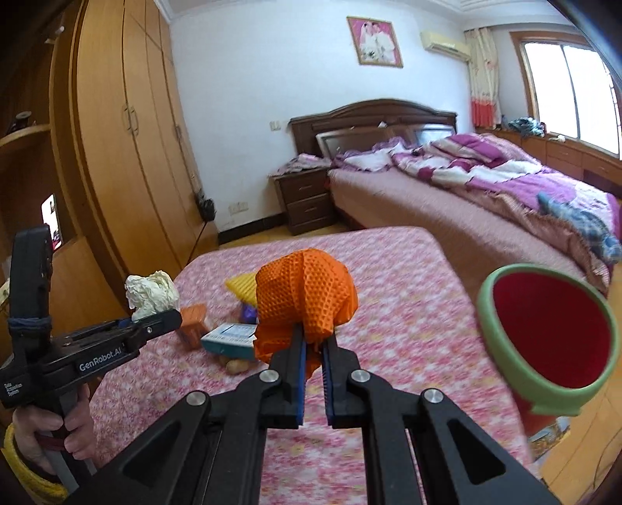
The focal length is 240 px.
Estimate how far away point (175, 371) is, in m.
0.266
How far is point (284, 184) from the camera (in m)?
1.791
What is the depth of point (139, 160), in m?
0.722
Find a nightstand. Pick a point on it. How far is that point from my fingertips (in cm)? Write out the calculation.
Where the fingertips would meet: at (314, 335), depth ≈ 12.9 cm
Nightstand: at (305, 200), depth ≈ 188.5 cm
Ahead = object depth − fingertip depth = 188.5 − 12.9 = 175.6 cm
Right of the fingertips ≈ -5.4 cm
Down from the fingertips ≈ -59.9 cm
Distance = √(ahead² + right² + down²) = √(175.6² + (-5.4)² + (-59.9)²) = 185.6 cm
